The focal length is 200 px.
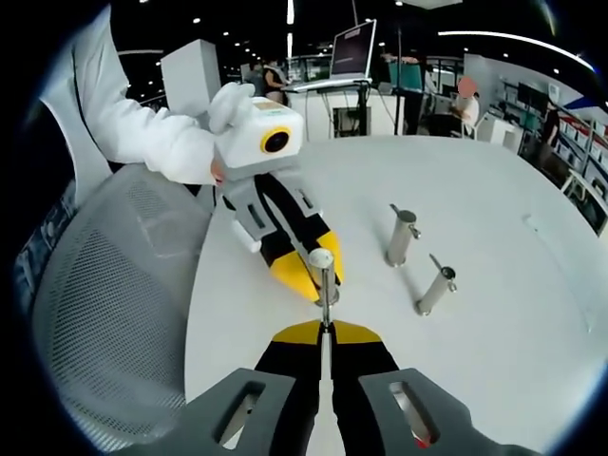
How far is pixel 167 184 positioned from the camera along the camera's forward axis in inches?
9.74

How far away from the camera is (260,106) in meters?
0.135

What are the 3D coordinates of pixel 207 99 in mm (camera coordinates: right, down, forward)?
(-2429, -2978, 3288)

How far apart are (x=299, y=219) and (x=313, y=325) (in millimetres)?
106

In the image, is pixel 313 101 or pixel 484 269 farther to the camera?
pixel 313 101

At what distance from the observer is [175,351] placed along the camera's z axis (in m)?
0.163

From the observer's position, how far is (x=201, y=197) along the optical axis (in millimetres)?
318

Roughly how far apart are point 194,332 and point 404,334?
8.29 inches

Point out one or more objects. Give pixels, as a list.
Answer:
- mesh chair [115, 314]

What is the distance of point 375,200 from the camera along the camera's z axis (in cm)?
30.3

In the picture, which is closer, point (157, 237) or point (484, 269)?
point (484, 269)

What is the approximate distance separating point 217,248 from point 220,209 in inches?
3.85

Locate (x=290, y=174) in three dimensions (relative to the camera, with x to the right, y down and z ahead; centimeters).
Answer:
(-2.7, -6.0, 20.1)

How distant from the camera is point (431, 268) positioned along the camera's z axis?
0.668 ft

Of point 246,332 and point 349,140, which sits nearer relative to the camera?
point 246,332

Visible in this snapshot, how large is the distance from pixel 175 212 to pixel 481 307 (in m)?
0.425

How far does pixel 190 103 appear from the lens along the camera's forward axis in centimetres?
323.1

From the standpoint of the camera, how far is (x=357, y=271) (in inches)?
8.38
